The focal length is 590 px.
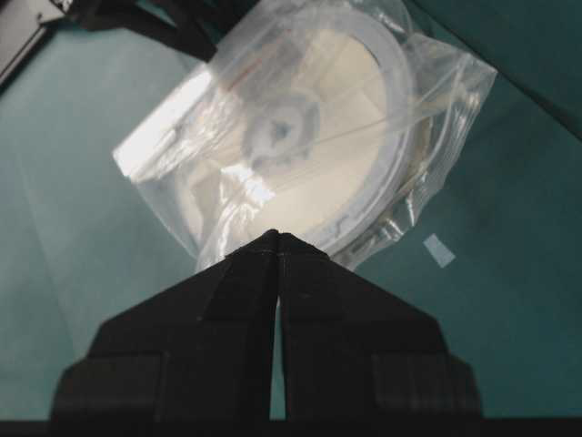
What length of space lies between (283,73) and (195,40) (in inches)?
2.68

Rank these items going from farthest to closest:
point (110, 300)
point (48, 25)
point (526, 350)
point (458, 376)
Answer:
1. point (48, 25)
2. point (110, 300)
3. point (526, 350)
4. point (458, 376)

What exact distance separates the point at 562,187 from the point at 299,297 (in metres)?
0.210

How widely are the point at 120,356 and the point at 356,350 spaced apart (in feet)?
0.105

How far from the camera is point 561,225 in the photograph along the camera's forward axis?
263mm

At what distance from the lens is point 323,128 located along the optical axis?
35.0cm

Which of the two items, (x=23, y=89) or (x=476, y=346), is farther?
(x=23, y=89)

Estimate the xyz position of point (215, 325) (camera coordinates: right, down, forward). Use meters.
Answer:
(-0.011, 0.015, 0.088)

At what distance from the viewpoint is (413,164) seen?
12.29 inches

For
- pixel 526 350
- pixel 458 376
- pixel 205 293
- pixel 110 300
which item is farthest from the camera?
pixel 110 300

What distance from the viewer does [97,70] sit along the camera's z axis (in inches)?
20.14

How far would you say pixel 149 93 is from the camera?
0.460 m

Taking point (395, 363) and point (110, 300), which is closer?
point (395, 363)

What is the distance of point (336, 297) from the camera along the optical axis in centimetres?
9.9

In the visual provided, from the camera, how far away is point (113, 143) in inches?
18.43

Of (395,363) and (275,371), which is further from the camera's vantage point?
(275,371)

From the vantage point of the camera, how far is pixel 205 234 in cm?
37.9

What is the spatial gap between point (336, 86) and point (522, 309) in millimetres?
169

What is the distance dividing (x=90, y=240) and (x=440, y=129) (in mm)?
277

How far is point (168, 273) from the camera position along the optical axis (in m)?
0.392

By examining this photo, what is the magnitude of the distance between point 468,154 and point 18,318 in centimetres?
37.1

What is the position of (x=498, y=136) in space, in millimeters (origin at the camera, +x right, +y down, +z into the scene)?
(105, -45, 292)

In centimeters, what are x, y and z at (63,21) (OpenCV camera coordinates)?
(-21.5, -19.7, 56.5)
